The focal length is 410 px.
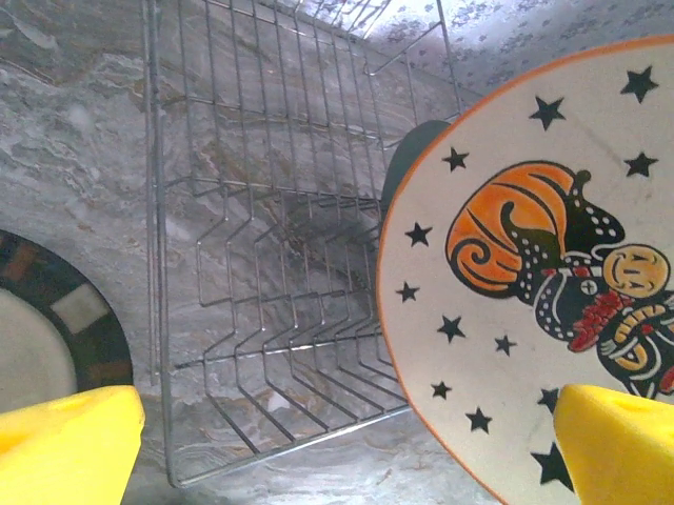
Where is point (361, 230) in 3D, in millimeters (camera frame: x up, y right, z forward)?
(26, 23, 479)

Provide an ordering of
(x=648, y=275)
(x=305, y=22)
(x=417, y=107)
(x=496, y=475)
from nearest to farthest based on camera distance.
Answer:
(x=648, y=275) < (x=496, y=475) < (x=305, y=22) < (x=417, y=107)

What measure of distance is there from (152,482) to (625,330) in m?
0.322

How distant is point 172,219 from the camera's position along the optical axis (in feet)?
1.159

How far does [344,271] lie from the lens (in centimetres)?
45.2

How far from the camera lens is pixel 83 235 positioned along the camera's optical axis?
31.1 centimetres

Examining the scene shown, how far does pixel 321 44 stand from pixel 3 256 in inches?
16.06

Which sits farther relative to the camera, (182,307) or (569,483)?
(182,307)

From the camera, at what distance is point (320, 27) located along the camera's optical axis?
0.516 m

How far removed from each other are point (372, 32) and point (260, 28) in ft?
0.557

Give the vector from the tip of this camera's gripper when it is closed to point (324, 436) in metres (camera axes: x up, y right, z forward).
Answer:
(-0.087, -0.013, 0.181)

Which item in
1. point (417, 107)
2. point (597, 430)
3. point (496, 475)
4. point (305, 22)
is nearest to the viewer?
point (597, 430)

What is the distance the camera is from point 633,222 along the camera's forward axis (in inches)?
6.73

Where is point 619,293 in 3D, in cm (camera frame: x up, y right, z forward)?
(-1.7, 12.2, 17.9)

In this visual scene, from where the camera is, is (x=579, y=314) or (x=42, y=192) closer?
(x=579, y=314)

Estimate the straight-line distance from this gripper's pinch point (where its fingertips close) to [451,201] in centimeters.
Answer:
14.4

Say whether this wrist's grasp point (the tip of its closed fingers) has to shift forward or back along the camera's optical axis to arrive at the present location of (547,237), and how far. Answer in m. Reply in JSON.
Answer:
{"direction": "forward", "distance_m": 0.099}

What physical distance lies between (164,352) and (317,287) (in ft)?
0.725

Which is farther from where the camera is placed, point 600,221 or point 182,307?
point 182,307

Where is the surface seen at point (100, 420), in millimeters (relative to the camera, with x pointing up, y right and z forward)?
(-32, -47, 79)

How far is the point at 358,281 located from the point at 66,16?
35.7 cm

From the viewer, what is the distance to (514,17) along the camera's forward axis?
56.0 centimetres

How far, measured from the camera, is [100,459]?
0.079 metres

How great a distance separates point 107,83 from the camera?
0.346m

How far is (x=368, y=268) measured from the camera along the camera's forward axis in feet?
1.541

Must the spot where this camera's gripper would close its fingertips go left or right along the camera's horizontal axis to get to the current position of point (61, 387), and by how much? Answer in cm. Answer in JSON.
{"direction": "left", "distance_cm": 18.9}
